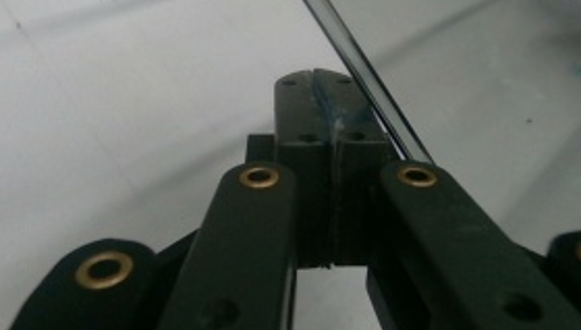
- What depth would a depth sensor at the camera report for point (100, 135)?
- about 12.4 cm
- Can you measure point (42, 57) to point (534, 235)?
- about 16.5 cm
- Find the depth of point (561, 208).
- about 16.1 cm
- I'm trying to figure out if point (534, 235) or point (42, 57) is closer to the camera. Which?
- point (42, 57)
